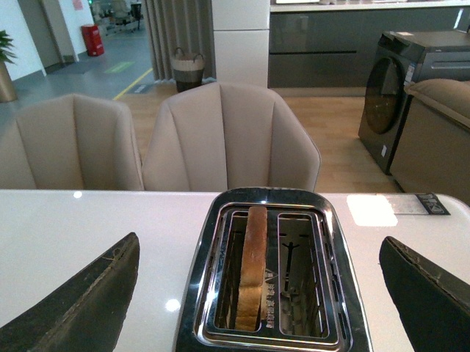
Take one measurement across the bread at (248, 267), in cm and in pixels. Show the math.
True size ≈ 2.0 cm
Opposite edges: (240, 267), (265, 269)
Size in the image = sqrt((265 - 240)^2 + (269 - 267)^2) = 25 px
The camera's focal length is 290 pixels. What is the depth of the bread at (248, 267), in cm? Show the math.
Distance = focal length * true size / size in the image = 290 * 2.0 / 25 = 23.2 cm
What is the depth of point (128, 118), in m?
0.792
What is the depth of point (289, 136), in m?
0.840
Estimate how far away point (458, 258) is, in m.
0.536
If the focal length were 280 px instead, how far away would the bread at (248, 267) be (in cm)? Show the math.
Distance = focal length * true size / size in the image = 280 * 2.0 / 25 = 22.4 cm
